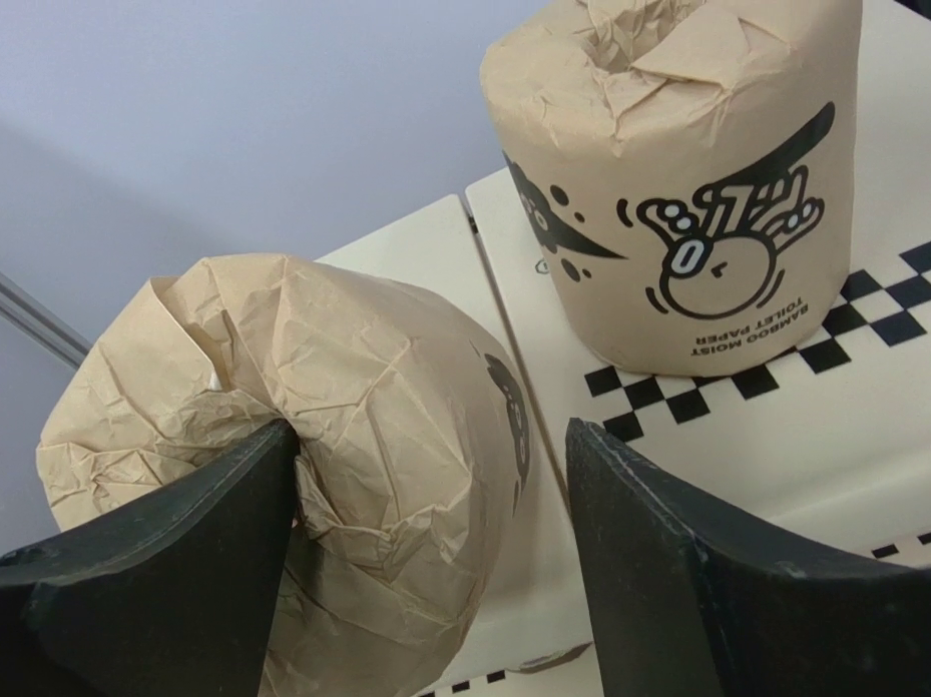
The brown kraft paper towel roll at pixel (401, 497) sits 2.1 cm from the gripper's fingertips.
